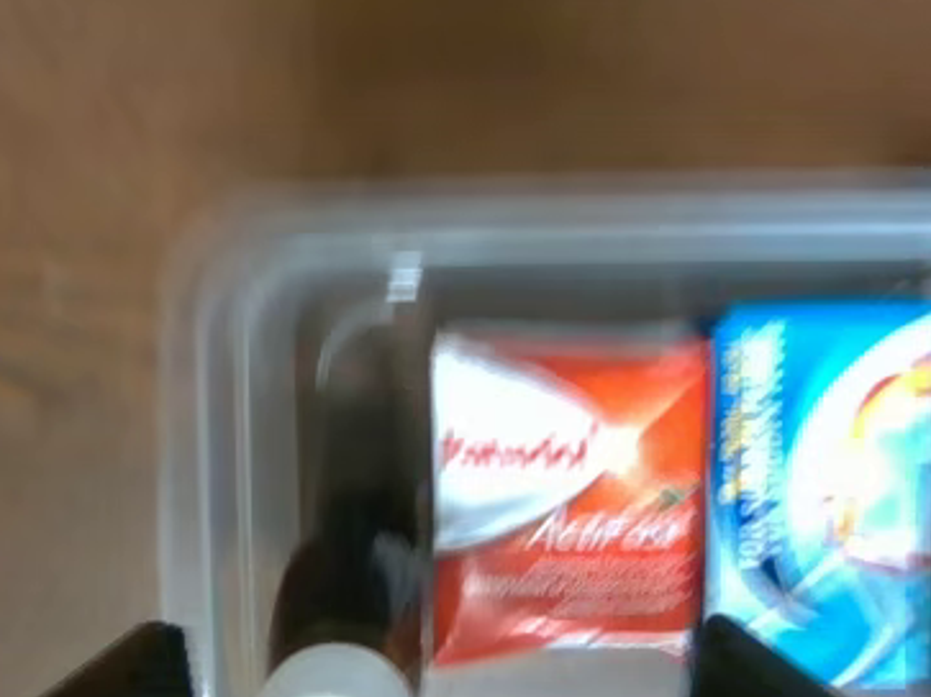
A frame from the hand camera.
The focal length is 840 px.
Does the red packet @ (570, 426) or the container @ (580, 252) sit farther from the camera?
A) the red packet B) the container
B)
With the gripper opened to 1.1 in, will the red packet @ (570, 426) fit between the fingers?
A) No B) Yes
A)
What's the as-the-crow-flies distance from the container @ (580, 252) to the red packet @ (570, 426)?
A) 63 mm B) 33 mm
A)
